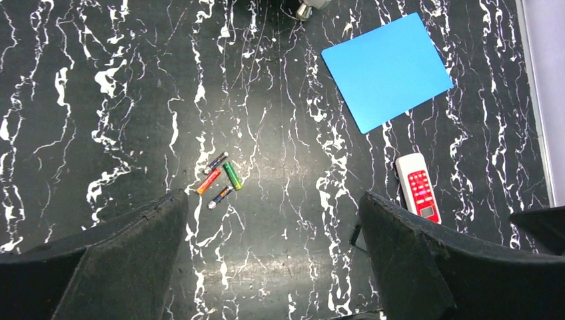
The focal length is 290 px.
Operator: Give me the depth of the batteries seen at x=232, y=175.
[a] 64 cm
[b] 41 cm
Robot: [b]
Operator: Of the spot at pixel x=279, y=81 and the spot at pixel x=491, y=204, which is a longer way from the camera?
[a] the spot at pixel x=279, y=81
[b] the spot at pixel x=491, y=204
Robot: [b]
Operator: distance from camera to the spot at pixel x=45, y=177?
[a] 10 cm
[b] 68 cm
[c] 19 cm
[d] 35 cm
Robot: [d]
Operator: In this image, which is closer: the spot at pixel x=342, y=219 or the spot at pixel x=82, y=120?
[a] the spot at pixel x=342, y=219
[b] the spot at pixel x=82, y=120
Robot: [b]
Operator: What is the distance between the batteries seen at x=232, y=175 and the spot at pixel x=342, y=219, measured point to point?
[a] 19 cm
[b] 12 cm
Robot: [a]
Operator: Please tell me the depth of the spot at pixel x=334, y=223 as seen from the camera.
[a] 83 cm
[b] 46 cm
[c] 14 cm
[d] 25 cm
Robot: [b]
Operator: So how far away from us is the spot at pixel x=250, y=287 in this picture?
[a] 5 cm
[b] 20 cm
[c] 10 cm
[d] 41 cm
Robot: [d]
